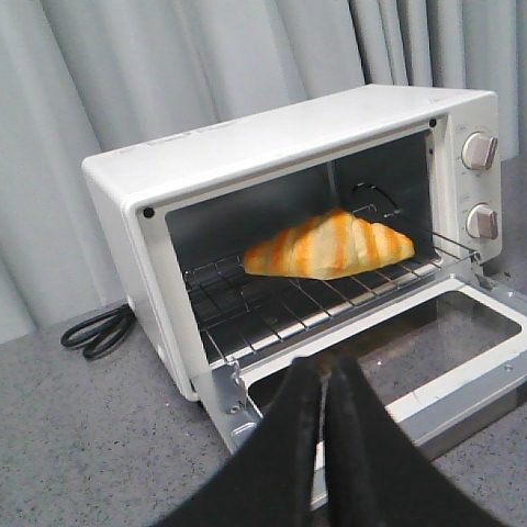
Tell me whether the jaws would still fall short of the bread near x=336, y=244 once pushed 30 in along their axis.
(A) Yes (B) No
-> (B) No
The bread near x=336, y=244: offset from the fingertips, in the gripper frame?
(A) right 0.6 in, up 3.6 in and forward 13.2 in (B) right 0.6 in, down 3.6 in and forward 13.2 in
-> (B) right 0.6 in, down 3.6 in and forward 13.2 in
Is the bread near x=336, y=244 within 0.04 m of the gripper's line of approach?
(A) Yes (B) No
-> (B) No
